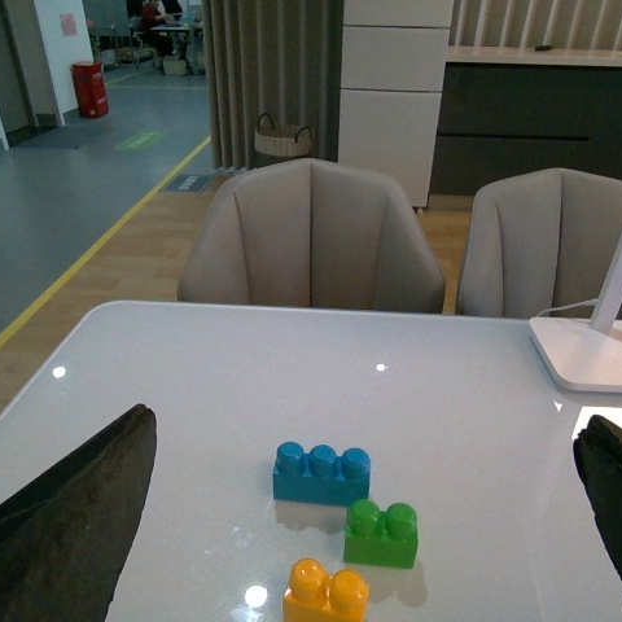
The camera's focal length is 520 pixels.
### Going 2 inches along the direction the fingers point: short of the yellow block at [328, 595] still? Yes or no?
yes

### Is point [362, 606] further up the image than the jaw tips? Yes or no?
no

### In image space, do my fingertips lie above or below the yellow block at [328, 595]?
above

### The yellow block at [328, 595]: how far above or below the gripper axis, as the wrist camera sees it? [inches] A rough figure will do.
12 inches down

